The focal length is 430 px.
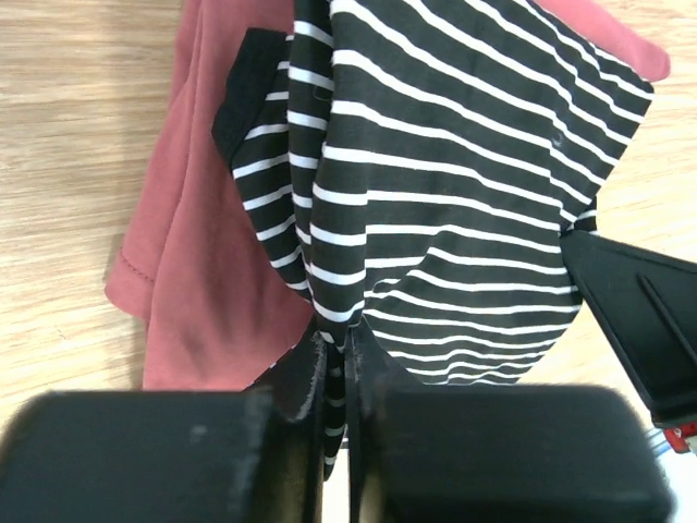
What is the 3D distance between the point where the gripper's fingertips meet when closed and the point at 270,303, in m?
0.050

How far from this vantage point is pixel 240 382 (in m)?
0.195

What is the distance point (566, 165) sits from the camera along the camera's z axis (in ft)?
0.617

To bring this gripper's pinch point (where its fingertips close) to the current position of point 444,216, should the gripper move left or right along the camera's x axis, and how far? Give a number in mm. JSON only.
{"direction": "right", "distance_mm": 39}

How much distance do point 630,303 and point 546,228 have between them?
4.7 cm

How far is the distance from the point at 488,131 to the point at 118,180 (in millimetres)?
144

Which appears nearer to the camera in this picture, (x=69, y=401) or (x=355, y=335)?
(x=69, y=401)

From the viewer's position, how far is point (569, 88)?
0.578 ft

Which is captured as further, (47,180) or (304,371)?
(47,180)

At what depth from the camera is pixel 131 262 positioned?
0.170 metres

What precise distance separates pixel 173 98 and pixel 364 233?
0.094 metres

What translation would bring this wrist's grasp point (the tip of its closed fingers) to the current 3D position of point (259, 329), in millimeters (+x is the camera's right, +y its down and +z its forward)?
(-37, 11, 41)

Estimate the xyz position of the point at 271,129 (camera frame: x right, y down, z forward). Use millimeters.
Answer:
(-27, -46, 147)

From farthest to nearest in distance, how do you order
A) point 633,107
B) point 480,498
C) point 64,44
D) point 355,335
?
point 633,107 → point 64,44 → point 355,335 → point 480,498

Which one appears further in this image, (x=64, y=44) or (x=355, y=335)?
(x=64, y=44)

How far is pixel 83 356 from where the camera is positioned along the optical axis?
18.3cm

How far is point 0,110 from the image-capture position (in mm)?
140

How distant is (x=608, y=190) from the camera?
30.4 centimetres

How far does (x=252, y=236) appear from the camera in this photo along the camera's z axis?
0.579 feet

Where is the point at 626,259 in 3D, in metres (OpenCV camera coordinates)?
(0.121, -0.002, 0.185)

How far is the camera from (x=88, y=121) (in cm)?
15.2

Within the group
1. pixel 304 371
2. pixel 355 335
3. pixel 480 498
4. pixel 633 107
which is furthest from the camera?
pixel 633 107

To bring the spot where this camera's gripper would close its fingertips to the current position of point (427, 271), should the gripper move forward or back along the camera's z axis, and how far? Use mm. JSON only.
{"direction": "forward", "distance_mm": 22}

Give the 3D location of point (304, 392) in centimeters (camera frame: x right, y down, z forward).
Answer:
(-0.8, 2.3, 7.6)

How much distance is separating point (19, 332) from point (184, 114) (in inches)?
4.30

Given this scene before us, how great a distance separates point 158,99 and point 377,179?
0.293 feet
